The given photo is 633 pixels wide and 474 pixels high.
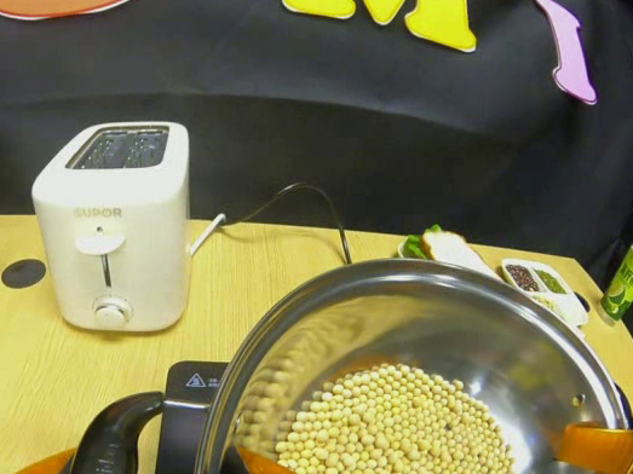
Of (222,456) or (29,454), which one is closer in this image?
(222,456)

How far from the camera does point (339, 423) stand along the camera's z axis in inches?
8.09

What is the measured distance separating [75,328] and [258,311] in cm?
18.8

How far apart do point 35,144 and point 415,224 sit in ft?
2.215

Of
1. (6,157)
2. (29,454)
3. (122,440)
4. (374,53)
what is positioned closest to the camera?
(122,440)

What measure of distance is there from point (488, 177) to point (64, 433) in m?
0.814

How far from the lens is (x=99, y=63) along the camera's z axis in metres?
0.437

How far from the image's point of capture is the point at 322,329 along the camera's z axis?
0.212 meters

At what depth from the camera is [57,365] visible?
0.843ft

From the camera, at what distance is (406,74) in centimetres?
59.3

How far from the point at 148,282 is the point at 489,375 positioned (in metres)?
0.285

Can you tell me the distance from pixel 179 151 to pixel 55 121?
0.951 ft

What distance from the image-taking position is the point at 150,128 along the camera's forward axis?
0.392 meters

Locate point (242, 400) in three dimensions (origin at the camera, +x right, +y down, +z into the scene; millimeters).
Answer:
(-26, 75, 142)

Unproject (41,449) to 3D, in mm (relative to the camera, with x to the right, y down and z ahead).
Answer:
(-185, 175, 185)

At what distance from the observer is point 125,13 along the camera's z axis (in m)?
0.419

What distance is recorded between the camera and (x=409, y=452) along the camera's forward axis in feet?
0.649

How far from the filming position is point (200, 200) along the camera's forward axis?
59.3 cm

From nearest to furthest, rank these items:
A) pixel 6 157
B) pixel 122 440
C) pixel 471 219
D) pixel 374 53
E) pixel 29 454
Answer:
pixel 122 440
pixel 29 454
pixel 6 157
pixel 374 53
pixel 471 219

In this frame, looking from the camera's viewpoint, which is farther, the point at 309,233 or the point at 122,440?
the point at 309,233

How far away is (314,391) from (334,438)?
36mm

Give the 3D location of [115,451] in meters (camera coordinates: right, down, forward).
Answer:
(-0.061, 0.081, 0.096)
